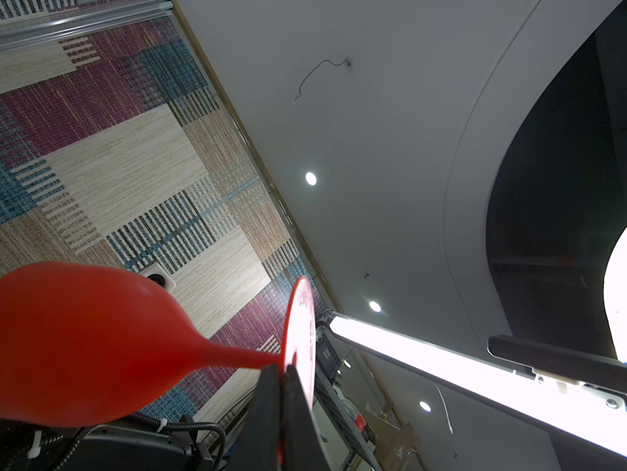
How far from the camera would you say the spot at (429, 96) is?
(A) 0.8 m
(B) 1.4 m

B

How far from the camera would you say the spot at (517, 59) is?
(A) 1.2 m
(B) 3.6 m
(C) 2.0 m
(D) 0.7 m

A

How far from the camera would you say the spot at (96, 223) is?
(A) 0.8 m
(B) 0.5 m
(C) 1.1 m

B

How far from the camera would you say the spot at (258, 46) is?
(A) 1.9 m
(B) 6.6 m
(C) 3.6 m

A

How far from the camera would you say the spot at (382, 41) is?
(A) 1.4 m
(B) 1.0 m
(C) 0.5 m
(D) 0.7 m

A

How far from the camera would you say the spot at (37, 201) is?
(A) 1.0 m
(B) 0.5 m

B

